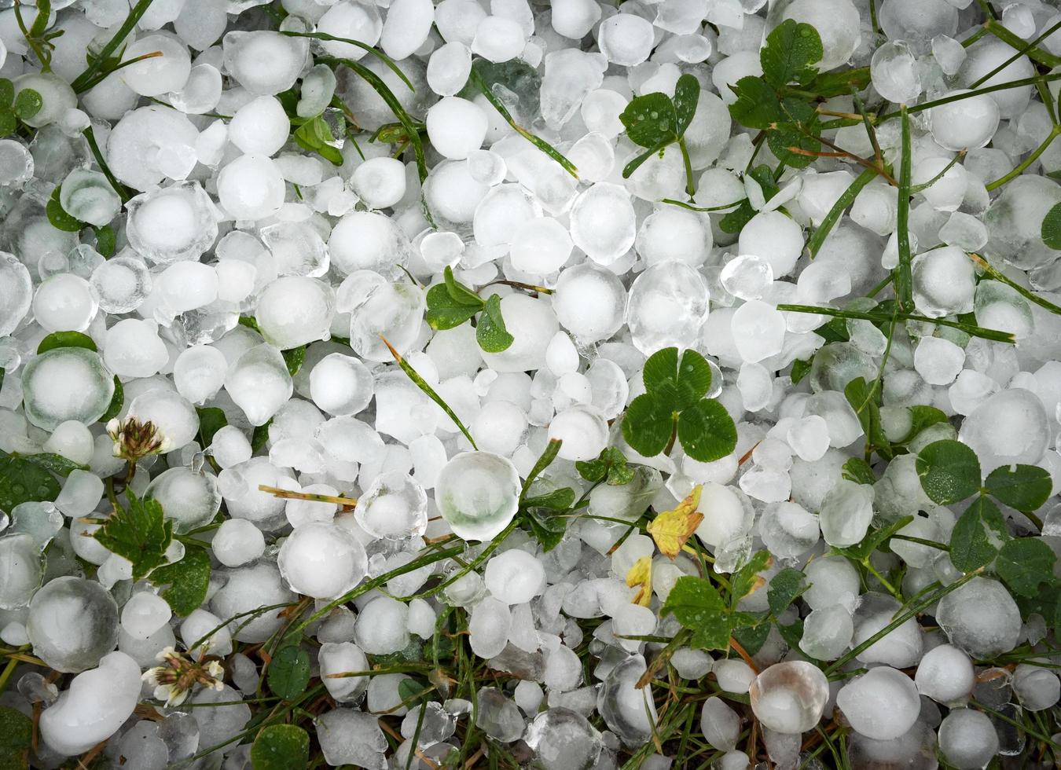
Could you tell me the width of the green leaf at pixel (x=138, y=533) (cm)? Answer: 2 cm.
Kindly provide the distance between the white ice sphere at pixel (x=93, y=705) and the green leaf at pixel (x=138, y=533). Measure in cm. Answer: 4 cm.
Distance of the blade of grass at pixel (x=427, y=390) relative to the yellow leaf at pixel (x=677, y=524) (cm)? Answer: 6 cm.
